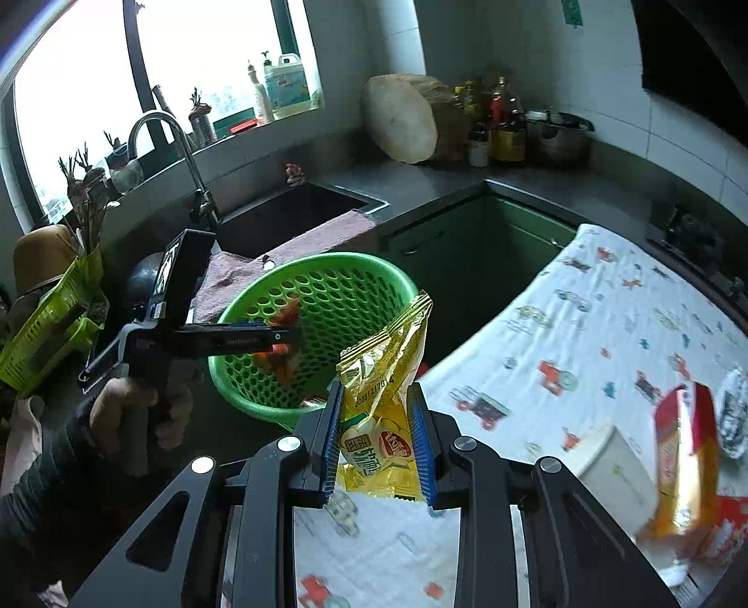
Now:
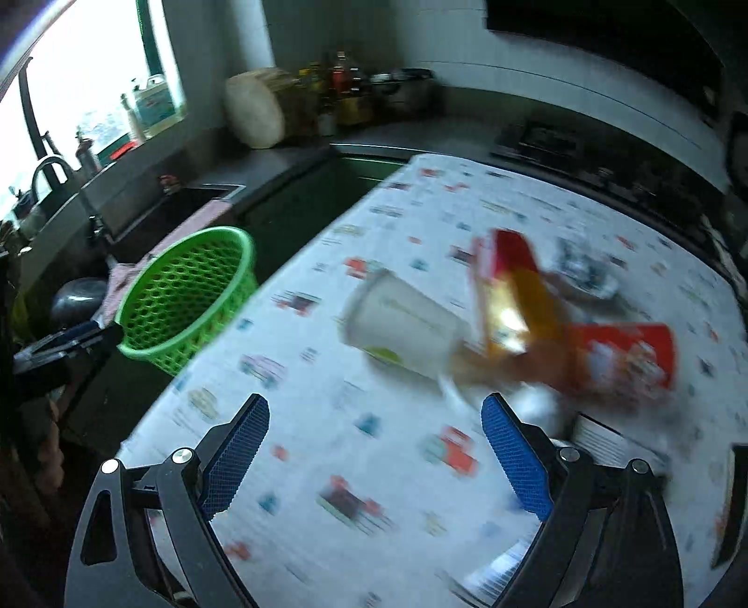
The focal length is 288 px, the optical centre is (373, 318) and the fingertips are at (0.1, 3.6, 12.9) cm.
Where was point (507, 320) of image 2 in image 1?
[689, 501]
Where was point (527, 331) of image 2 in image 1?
[699, 517]
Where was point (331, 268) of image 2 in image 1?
[522, 369]
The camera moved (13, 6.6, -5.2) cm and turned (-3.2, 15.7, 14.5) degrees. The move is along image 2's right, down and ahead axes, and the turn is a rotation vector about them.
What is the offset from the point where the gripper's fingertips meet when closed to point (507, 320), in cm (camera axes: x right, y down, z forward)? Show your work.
In image 1: (689, 501)
Lens distortion: too large to triangulate
Depth ≈ 18.9 cm
Right of the camera ≈ 9.5 cm
Down from the camera ≈ 0.1 cm
Offset = (right, down, depth) - fingertips = (9.5, 0.1, 18.9) - (0.1, 3.6, 12.9) = (9.4, -3.5, 6.0) cm
Would the fingertips close on that exact spot? no
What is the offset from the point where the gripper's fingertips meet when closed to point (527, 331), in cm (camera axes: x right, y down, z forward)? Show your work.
In image 1: (699, 517)
Lens distortion: too large to triangulate
Depth ≈ 17.4 cm
Right of the camera ≈ 10.4 cm
Down from the camera ≈ 0.9 cm
Offset = (right, down, depth) - fingertips = (10.4, 0.9, 17.4) - (0.1, 3.6, 12.9) = (10.3, -2.7, 4.5) cm
Would the fingertips close on that exact spot? no
